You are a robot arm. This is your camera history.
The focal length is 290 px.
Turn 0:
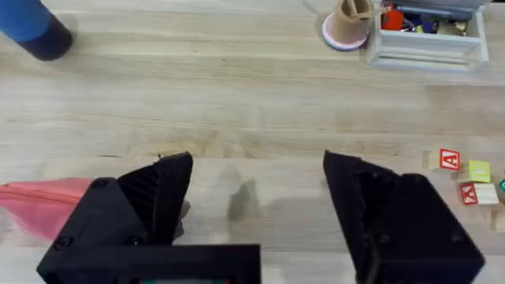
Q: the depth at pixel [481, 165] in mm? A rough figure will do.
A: 428 millimeters.
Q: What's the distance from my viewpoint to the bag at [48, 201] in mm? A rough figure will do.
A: 353 millimeters.
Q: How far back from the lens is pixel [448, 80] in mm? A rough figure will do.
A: 504 millimeters.
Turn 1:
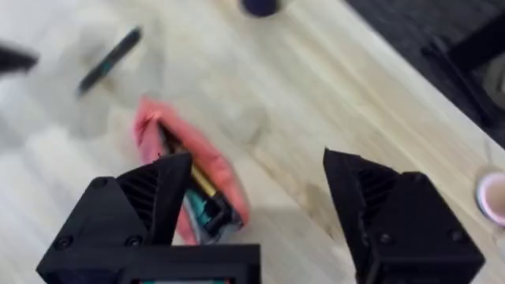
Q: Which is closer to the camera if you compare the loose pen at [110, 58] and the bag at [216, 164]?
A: The bag.
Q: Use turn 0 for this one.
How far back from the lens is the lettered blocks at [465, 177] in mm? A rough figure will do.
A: 433 millimeters.
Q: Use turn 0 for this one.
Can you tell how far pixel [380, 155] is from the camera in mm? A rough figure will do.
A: 463 millimeters.
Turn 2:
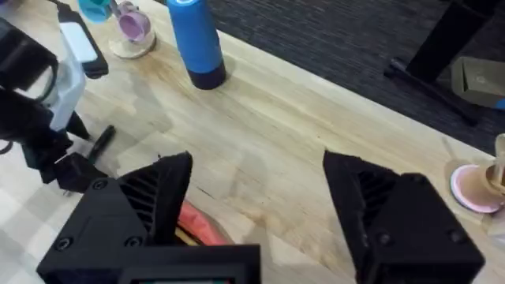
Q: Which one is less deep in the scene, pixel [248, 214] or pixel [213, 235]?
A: Pixel [213, 235].
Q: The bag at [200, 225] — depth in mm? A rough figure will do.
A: 407 millimeters.
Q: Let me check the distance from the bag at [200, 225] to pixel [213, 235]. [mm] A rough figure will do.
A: 23 millimeters.
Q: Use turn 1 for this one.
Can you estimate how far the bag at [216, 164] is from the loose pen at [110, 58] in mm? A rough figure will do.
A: 262 millimeters.
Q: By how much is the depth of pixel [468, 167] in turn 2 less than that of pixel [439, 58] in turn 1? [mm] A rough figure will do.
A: 957 millimeters.
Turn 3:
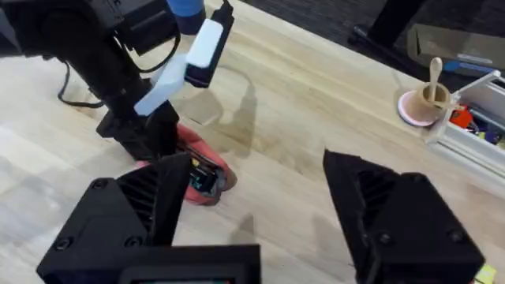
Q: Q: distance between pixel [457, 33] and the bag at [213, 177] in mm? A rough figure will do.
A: 1792 millimeters.
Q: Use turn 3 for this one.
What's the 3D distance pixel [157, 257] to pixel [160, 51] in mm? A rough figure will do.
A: 600 millimeters.
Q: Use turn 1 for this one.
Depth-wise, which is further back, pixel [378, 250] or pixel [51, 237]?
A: Pixel [51, 237].
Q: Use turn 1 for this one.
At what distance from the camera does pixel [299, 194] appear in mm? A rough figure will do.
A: 451 millimeters.
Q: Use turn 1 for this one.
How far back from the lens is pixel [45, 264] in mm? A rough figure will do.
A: 100 millimeters.
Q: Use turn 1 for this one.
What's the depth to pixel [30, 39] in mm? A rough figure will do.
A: 471 millimeters.
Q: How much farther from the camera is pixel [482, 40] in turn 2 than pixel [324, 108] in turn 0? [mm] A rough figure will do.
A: 1213 millimeters.
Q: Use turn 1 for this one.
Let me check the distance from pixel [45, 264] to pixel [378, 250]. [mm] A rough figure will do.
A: 117 millimeters.
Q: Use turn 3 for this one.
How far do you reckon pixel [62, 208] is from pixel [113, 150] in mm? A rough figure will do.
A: 128 millimeters.
